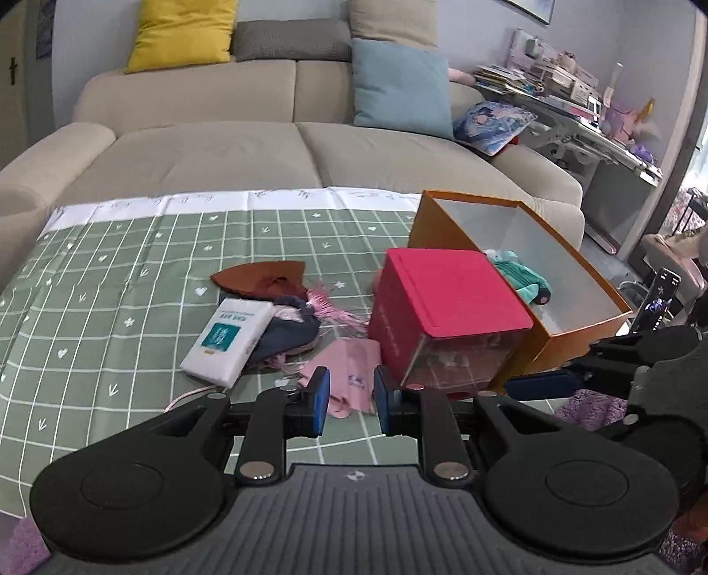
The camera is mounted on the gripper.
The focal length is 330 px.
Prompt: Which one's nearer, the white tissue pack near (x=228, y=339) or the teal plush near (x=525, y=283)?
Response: white tissue pack

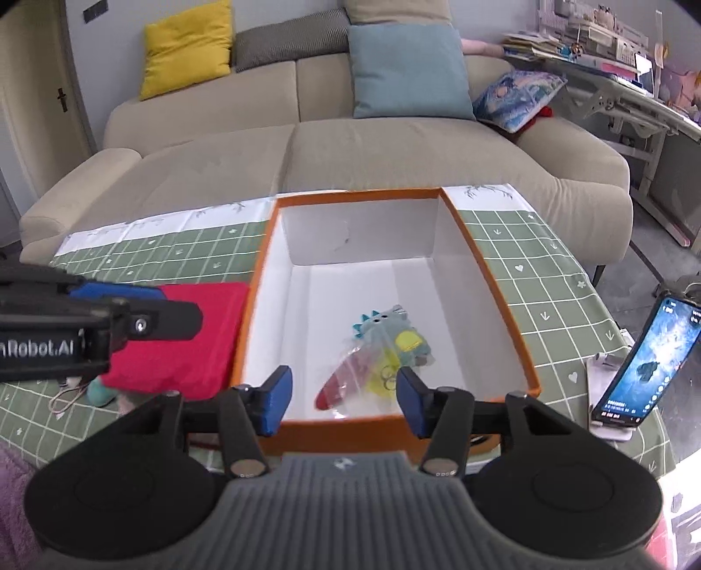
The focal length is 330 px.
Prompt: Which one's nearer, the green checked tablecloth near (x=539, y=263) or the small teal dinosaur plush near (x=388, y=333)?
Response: small teal dinosaur plush

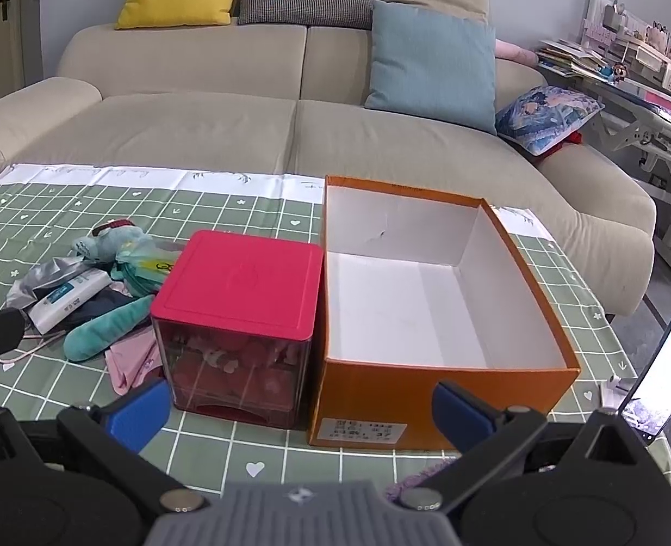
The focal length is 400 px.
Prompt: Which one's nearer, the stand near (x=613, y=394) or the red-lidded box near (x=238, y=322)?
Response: red-lidded box

